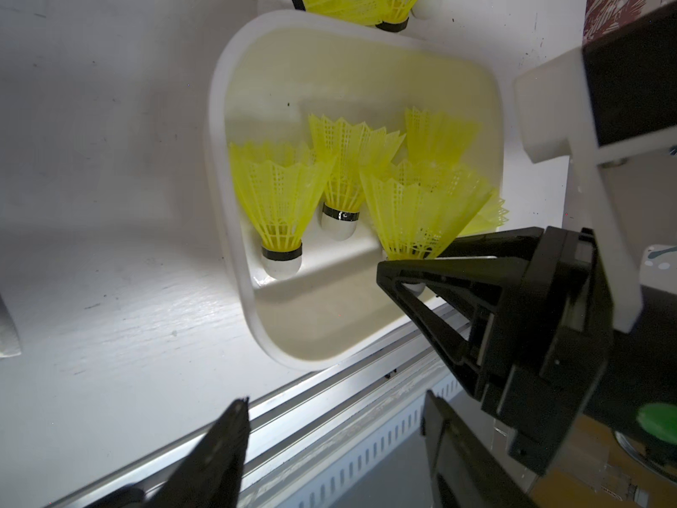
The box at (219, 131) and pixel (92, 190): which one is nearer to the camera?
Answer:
the box at (219, 131)
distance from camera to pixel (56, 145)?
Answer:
126 millimetres
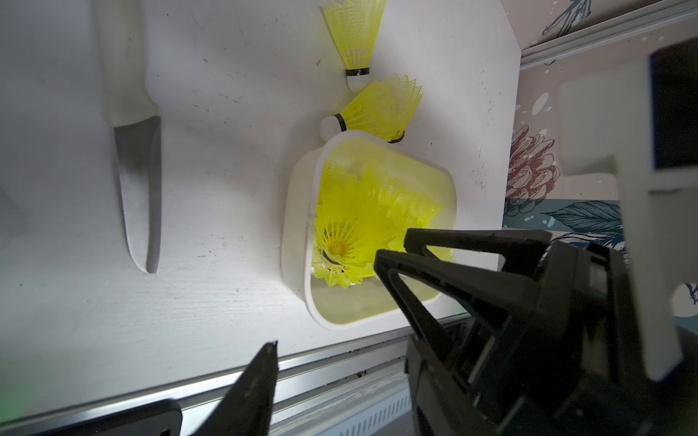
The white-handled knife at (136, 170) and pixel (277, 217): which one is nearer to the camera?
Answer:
the white-handled knife at (136, 170)
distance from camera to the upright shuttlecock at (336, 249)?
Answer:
244 millimetres
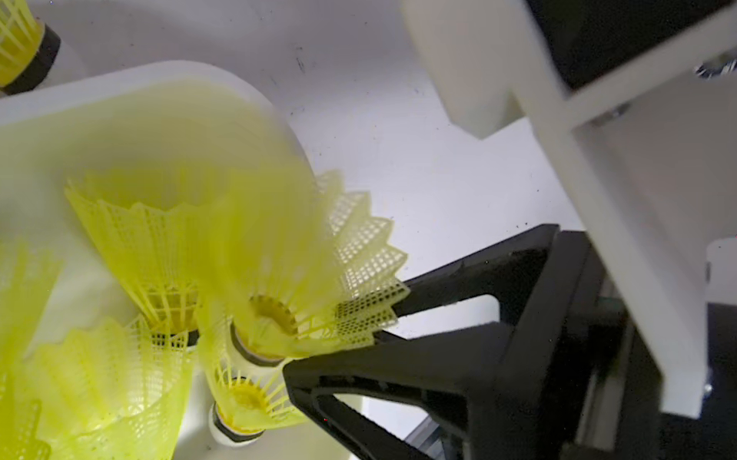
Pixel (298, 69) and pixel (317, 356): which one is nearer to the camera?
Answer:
pixel (317, 356)
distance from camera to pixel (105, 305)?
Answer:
193 millimetres
